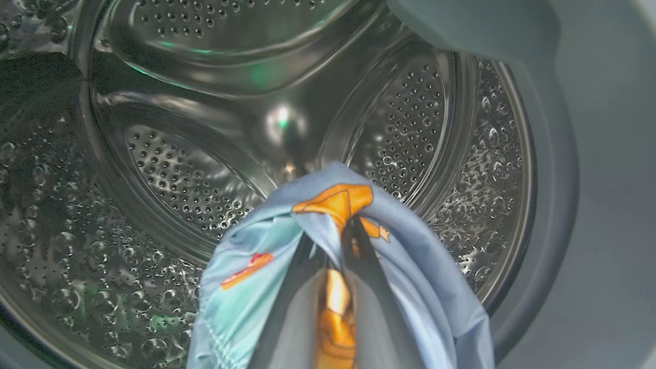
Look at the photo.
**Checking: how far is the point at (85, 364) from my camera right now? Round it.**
Estimated at 20 cm.

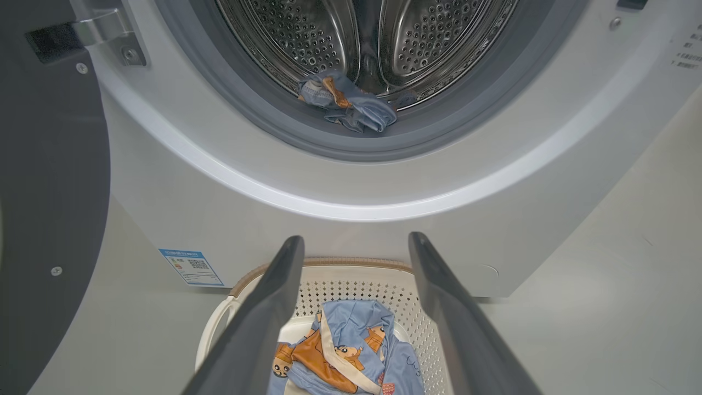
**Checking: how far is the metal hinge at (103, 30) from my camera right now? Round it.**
Estimated at 19 cm.

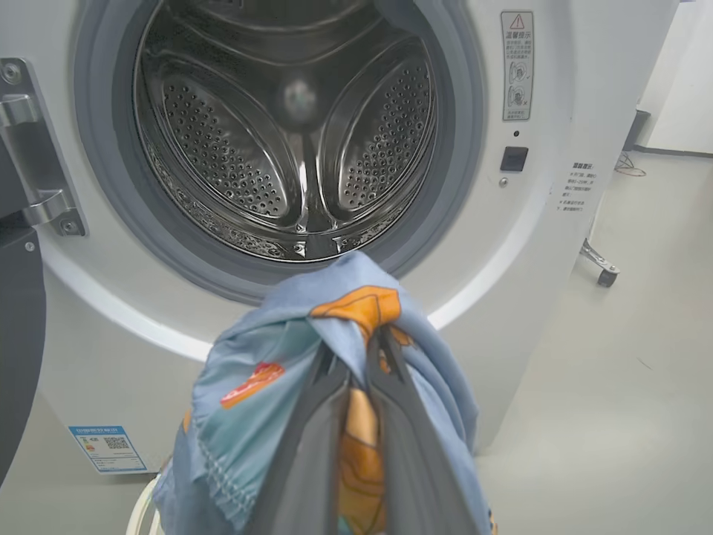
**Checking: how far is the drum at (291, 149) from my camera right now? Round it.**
Estimated at 62 cm.

